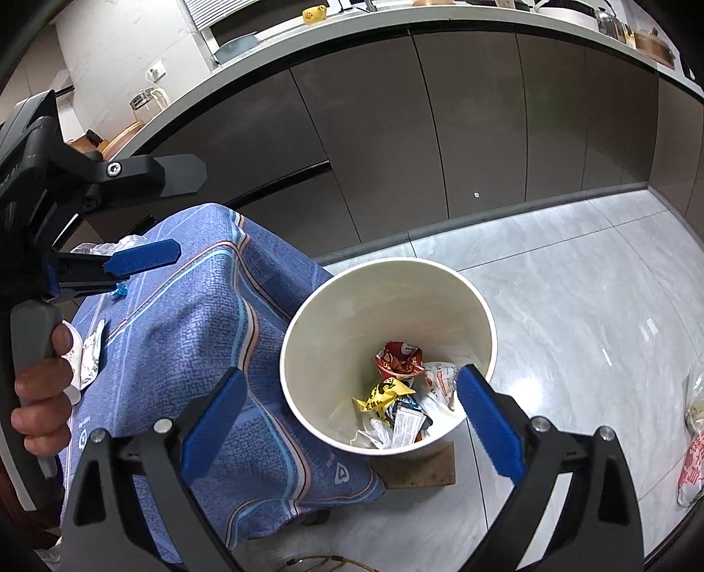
> What distance is pixel (565, 186) from the camera at?
A) 31.2 inches
B) 18.1 inches
A
> For the log: distance between pixel (565, 186) and pixel (201, 343)?
A) 49.3 inches
B) 33.0 inches
C) 73.7 inches
A
> Estimate how far from the lens pixel (580, 318) is.
A) 11.7 inches
B) 22.9 inches
B
> For my depth test, please say which of pixel (138, 252) and pixel (307, 287) is the farther object.
A) pixel (138, 252)
B) pixel (307, 287)
B
